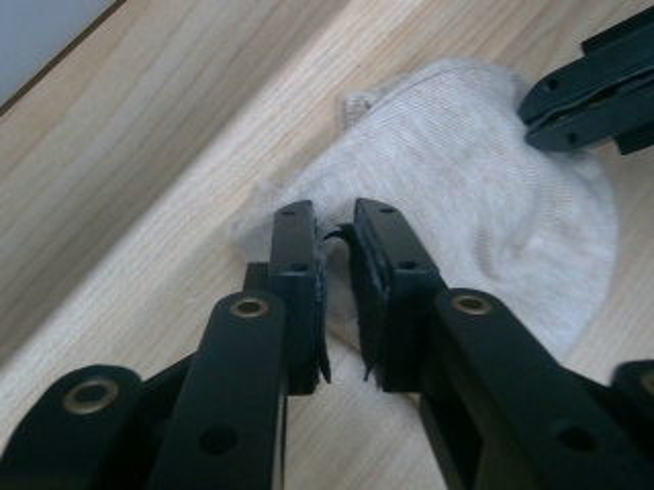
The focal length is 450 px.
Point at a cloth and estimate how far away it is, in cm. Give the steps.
Location: (505, 205)
Edge pixels: (328, 149), (616, 240)
Apparent size = √((616 − 328)² + (240 − 149)²) = 302 px
True size ≈ 7.3 cm
Depth = focal length × true size / apparent size = 450 × 7.3 / 302 = 10.9 cm
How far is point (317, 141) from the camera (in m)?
0.127
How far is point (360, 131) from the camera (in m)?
0.099
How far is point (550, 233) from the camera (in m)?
0.103
